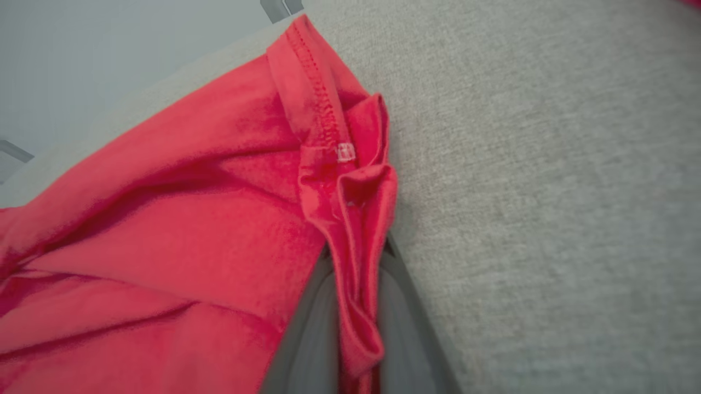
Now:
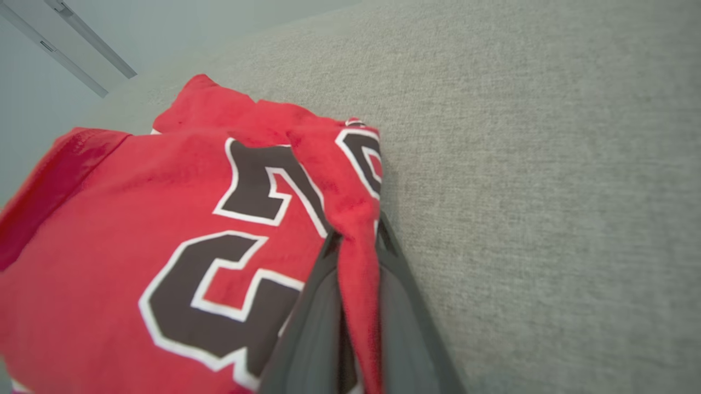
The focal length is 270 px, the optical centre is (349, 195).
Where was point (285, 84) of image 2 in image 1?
hidden
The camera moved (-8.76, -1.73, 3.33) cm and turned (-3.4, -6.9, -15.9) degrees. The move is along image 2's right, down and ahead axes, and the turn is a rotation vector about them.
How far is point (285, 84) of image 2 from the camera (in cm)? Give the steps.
Same point in image 1: hidden, so can't triangulate
Depth ≈ 19.8 cm
